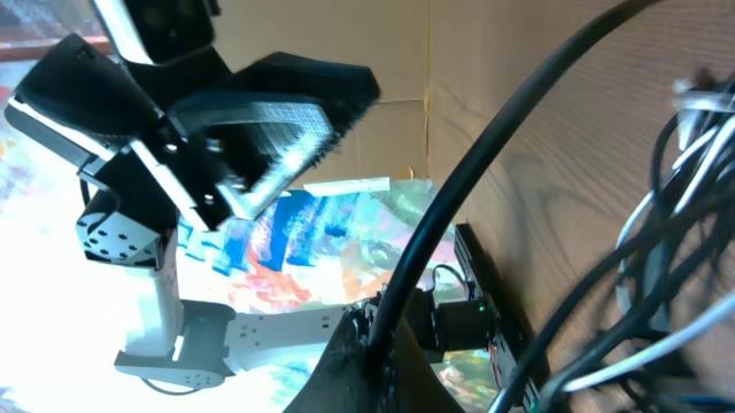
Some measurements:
Along the camera's viewing axis, the surface at [55, 30] is eighty-two centimetres out.
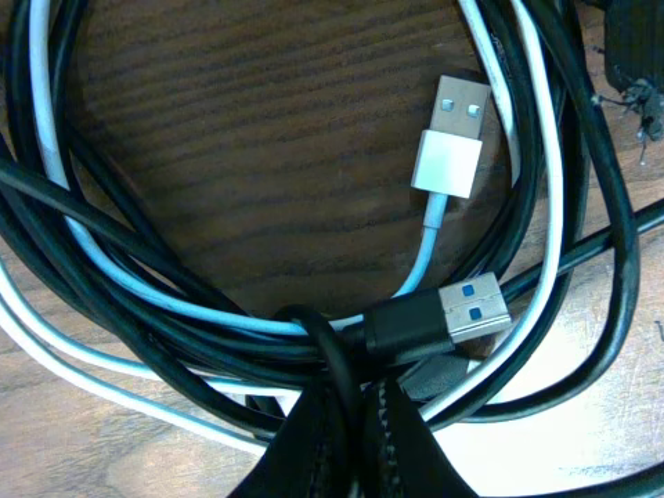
Along the camera's viewing axis, the surface at [133, 38] is ten centimetres out.
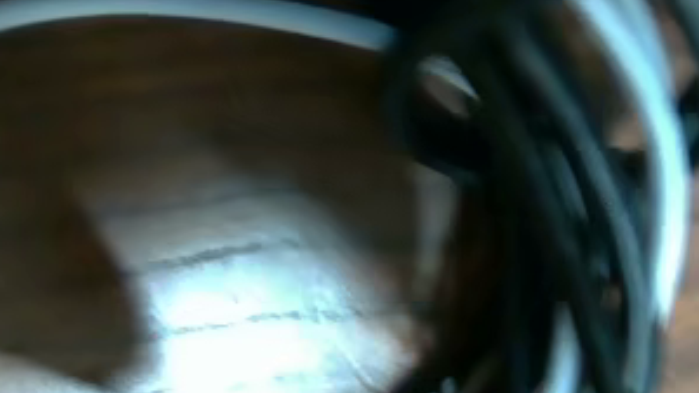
Along the camera's viewing axis, the surface at [653, 358] is nine centimetres out.
